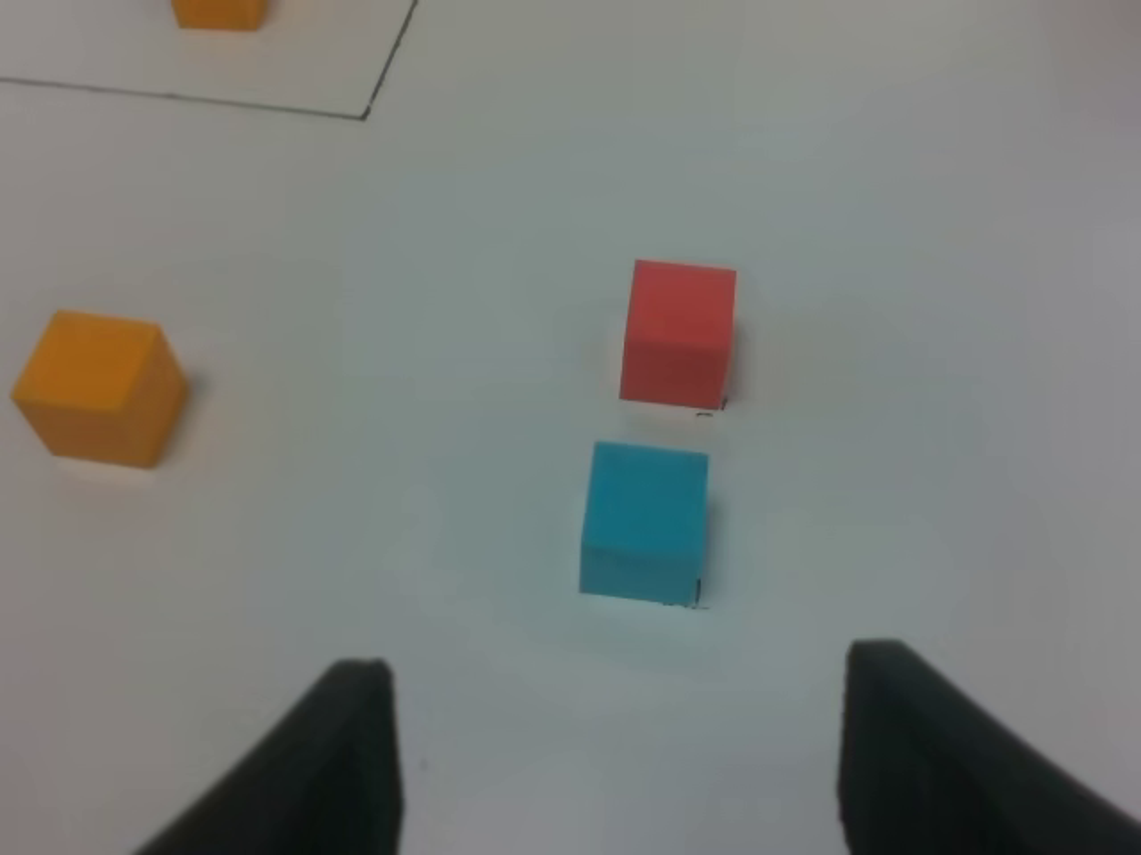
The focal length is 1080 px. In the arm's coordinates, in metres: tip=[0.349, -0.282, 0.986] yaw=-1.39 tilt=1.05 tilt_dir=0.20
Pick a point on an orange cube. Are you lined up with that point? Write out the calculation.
Orange cube: pixel (98, 387)
Where the gripper would land if lowered vertically: below the image
Gap right in the image ≈ -0.171 m
Gap up in the image ≈ 0.203 m
Image right, in the arm's axes = (cos(yaw), sin(yaw)) = (cos(-1.39), sin(-1.39)) = (0.180, -0.984)
Image up, in the arm's axes = (-sin(yaw), cos(yaw)) = (0.984, 0.180)
Move = gap right * image right + gap up * image up = -0.171 * (0.180, -0.984) + 0.203 * (0.984, 0.180) = (0.169, 0.205) m
New position = tip + move = (0.349, -0.282) + (0.169, 0.205) = (0.518, -0.077) m
Distance to move = sqrt(0.169^2 + 0.205^2) = 0.266 m
Lined up (within 0.02 m)? 0.266 >= 0.02, so no
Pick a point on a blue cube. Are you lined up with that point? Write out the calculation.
Blue cube: pixel (644, 519)
Where the gripper would land if lowered vertically: below the image
Gap right in the image ≈ 0.022 m
Gap up in the image ≈ 0.149 m
Image right, in the arm's axes = (cos(yaw), sin(yaw)) = (cos(-1.39), sin(-1.39)) = (0.180, -0.984)
Image up, in the arm's axes = (-sin(yaw), cos(yaw)) = (0.984, 0.180)
Move = gap right * image right + gap up * image up = 0.022 * (0.180, -0.984) + 0.149 * (0.984, 0.180) = (0.151, 0.005) m
New position = tip + move = (0.349, -0.282) + (0.151, 0.005) = (0.500, -0.277) m
Distance to move = sqrt(0.151^2 + 0.005^2) = 0.151 m
Lined up (within 0.02 m)? 0.151 >= 0.02, so no
